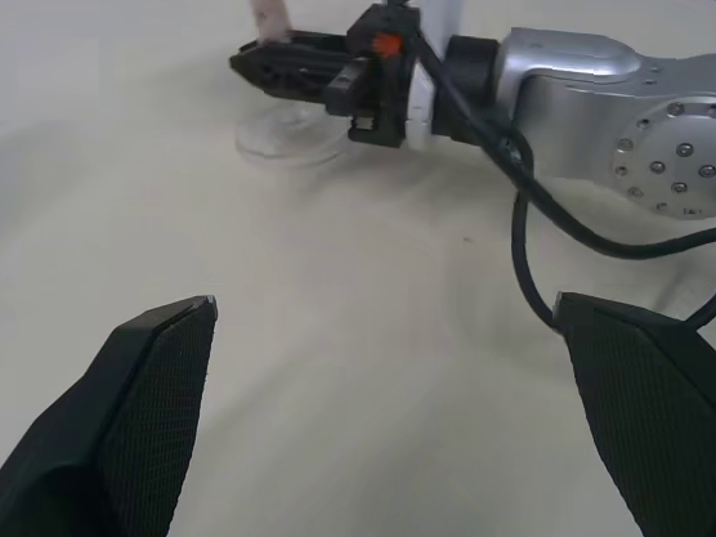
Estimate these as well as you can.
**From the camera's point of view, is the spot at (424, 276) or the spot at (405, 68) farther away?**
the spot at (424, 276)

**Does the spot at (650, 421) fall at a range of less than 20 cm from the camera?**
yes

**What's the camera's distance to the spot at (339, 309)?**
about 23.5 cm

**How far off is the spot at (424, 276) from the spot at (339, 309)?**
about 4.7 cm

